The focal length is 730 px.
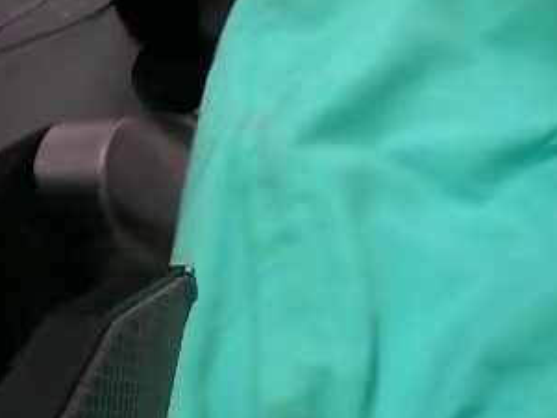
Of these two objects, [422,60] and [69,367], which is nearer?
[69,367]

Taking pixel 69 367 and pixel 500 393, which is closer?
pixel 69 367

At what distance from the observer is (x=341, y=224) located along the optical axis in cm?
19.5

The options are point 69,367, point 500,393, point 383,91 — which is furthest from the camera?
point 383,91

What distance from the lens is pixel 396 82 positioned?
0.741 ft

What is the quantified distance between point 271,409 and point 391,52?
0.399 feet

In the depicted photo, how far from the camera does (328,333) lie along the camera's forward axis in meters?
0.17

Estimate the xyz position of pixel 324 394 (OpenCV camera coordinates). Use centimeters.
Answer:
(1.1, 4.2, 16.4)

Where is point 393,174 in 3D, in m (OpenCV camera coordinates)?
(0.033, -0.010, 0.208)

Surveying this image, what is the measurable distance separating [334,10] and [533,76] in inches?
2.92

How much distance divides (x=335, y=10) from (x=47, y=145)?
0.20 m

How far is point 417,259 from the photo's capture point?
0.617ft

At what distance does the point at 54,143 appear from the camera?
401mm

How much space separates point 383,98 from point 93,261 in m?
0.22

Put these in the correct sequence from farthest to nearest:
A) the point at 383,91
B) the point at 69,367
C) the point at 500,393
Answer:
1. the point at 383,91
2. the point at 500,393
3. the point at 69,367

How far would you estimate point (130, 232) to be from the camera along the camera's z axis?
415 mm

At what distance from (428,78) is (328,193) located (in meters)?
0.06

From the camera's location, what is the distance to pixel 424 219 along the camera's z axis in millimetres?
197

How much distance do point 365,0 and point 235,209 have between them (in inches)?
3.92

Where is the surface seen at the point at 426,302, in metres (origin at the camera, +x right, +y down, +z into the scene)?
(0.037, 0.023, 0.179)

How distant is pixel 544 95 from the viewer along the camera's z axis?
21.9 centimetres

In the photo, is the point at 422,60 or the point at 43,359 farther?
the point at 422,60

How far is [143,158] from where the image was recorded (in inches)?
16.60
